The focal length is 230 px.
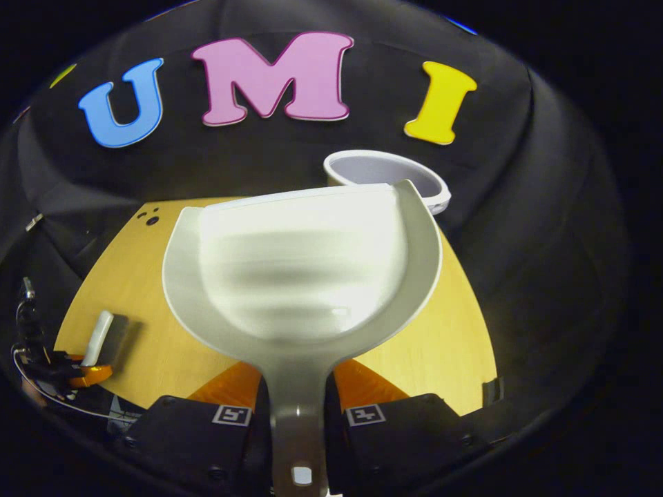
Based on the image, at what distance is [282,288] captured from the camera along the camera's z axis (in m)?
0.149

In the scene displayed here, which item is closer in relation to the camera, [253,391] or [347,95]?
[253,391]

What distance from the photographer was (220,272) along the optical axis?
0.494 ft

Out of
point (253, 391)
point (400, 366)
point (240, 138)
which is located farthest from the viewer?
point (240, 138)

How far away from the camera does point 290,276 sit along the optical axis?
0.153 m

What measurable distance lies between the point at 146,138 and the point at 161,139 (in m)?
0.058

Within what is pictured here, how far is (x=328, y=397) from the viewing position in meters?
0.078

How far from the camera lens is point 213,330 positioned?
0.111m

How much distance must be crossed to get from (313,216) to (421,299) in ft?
0.339

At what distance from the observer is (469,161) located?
0.520m

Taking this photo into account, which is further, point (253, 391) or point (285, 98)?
point (285, 98)

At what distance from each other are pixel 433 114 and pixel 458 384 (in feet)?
2.179

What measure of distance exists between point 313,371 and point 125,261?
2.358ft

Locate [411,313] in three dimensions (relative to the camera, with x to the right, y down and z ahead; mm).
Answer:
(45, 39, 110)

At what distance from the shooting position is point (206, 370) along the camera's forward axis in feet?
0.941

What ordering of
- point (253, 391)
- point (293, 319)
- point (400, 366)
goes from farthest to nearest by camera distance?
point (400, 366) → point (293, 319) → point (253, 391)

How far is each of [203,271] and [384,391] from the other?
0.502ft

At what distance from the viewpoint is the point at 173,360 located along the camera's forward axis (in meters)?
0.287

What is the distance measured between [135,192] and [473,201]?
116.8 centimetres

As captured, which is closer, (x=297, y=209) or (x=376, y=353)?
(x=297, y=209)

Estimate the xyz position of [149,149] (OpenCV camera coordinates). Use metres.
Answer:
(-0.514, -0.344, 0.418)

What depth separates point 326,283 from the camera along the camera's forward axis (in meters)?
0.151

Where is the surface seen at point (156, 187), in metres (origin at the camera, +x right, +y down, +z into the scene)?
(-0.587, -0.249, 0.554)
